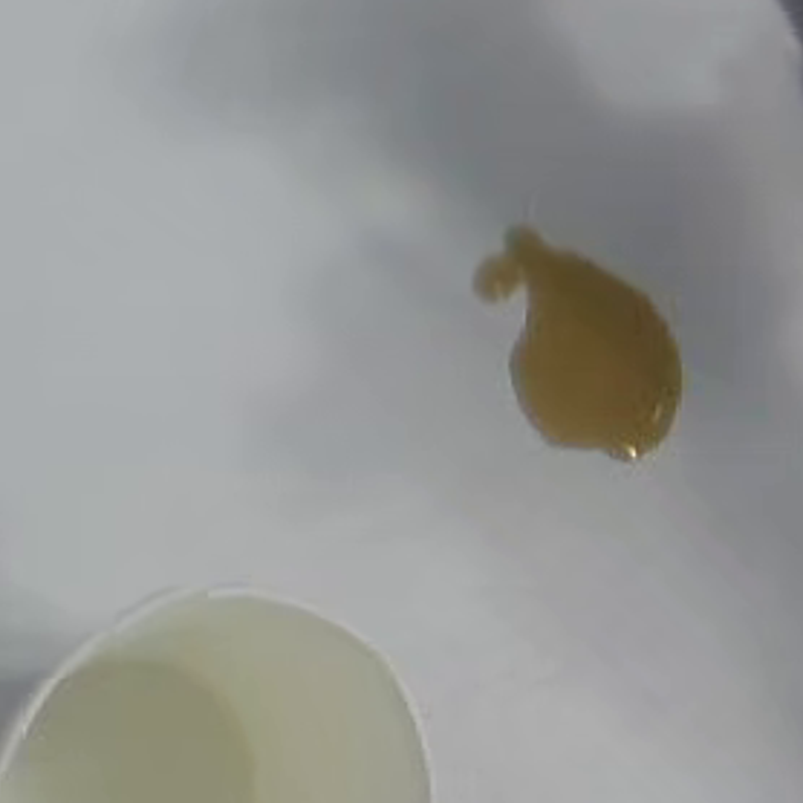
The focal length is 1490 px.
Horizontal position check: is the amber stain near x=596, y=362 right or left of the cup near x=209, y=790 in the image?
A: right
B: left
A: right
Considering only the vertical axis of the image, is the amber stain near x=596, y=362 down or up from the cup near x=209, y=790?
A: down
B: up
B: up
